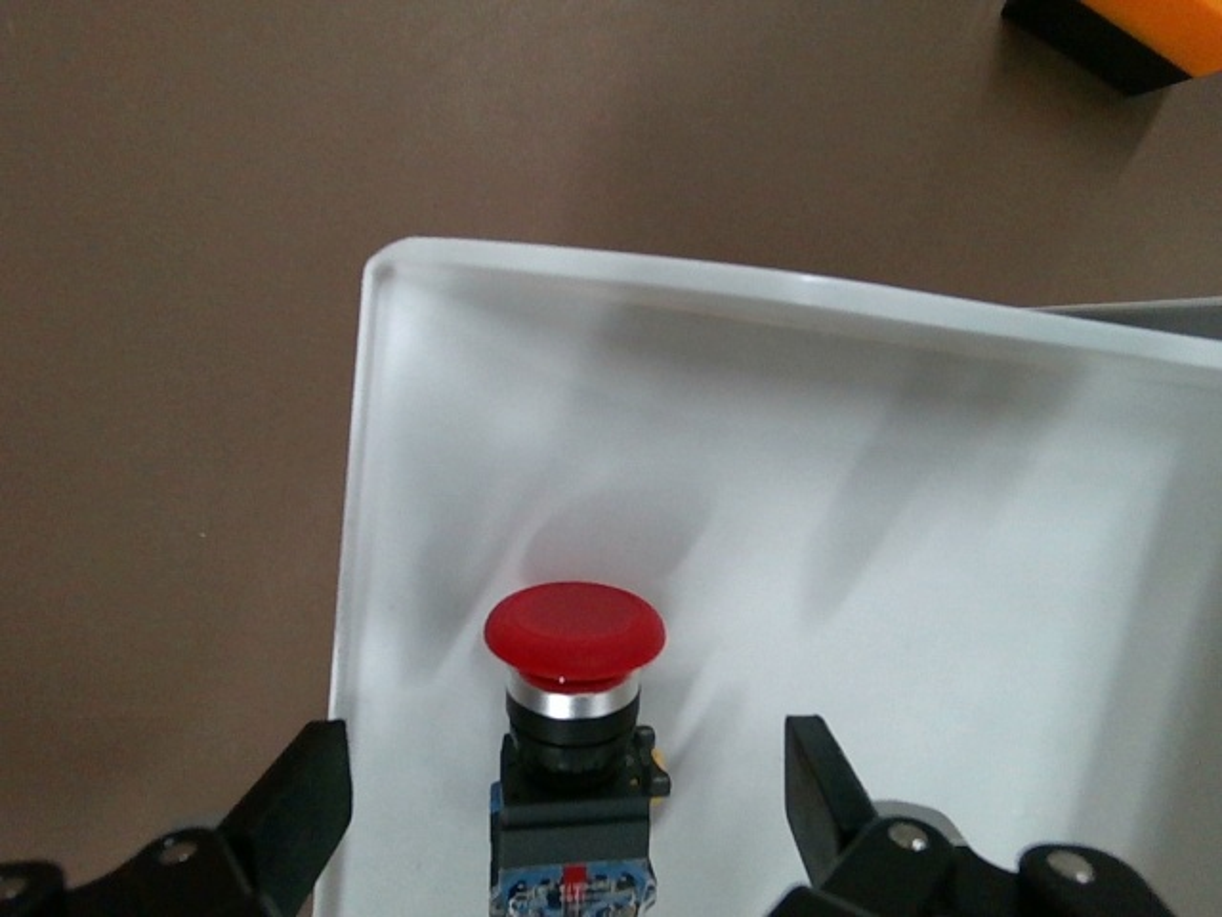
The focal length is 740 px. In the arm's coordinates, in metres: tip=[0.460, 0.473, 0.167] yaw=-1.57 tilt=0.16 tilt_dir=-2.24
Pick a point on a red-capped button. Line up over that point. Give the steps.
Red-capped button: at (571, 637)
Spot straight below the gripper: (566, 730)
Gap right in the picture ~ 0.002 m
Gap up in the picture ~ 0.021 m
Picture right, in the arm's axes = (cos(yaw), sin(yaw)) = (cos(-1.57), sin(-1.57)) = (0.001, -1.000)
Picture up, in the arm's axes = (-sin(yaw), cos(yaw)) = (1.000, 0.001)
Move = gap right * picture right + gap up * picture up = 0.002 * (0.001, -1.000) + 0.021 * (1.000, 0.001) = (0.021, -0.002) m
Target = tip + move = (0.460, 0.473) + (0.021, -0.002) = (0.481, 0.471) m
Distance to move = sqrt(0.021**2 + (-0.002)**2) = 0.021 m
Lined up before the move (within 0.02 m)? 0.021 >= 0.02, so no
